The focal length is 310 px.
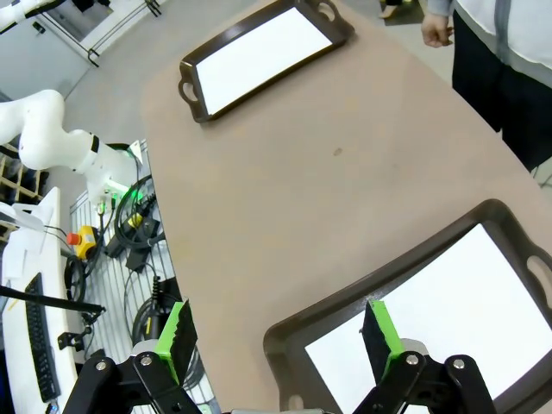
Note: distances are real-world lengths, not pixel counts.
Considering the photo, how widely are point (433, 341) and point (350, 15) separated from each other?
579 millimetres

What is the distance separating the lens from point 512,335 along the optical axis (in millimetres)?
282

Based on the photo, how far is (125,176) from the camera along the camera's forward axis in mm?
826

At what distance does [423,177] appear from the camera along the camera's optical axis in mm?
387

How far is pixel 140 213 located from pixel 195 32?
6.449ft

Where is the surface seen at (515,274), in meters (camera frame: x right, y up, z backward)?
(0.302, -0.072, -0.301)

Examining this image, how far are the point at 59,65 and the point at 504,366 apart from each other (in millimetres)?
4484

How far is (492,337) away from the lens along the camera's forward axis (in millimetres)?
296

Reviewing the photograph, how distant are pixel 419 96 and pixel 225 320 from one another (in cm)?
45.6

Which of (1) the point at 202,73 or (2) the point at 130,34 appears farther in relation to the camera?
(2) the point at 130,34

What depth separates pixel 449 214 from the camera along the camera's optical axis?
14.09 inches

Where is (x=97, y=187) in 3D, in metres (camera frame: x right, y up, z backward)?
(-0.490, 0.082, -0.794)

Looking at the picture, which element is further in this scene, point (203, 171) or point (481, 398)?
point (203, 171)

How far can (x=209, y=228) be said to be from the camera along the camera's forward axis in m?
0.527

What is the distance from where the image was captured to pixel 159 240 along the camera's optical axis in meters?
0.673

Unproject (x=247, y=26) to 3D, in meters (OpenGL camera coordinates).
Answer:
(-0.055, 0.437, -0.632)

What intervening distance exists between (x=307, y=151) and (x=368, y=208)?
5.39 inches

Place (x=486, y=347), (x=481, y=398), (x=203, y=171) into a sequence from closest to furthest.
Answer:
(x=481, y=398), (x=486, y=347), (x=203, y=171)

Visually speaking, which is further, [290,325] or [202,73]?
[202,73]

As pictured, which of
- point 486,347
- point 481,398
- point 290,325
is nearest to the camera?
point 481,398

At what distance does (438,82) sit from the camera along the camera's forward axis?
41.3 centimetres

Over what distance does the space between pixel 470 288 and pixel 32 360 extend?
1214 millimetres

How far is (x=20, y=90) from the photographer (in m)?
2.832
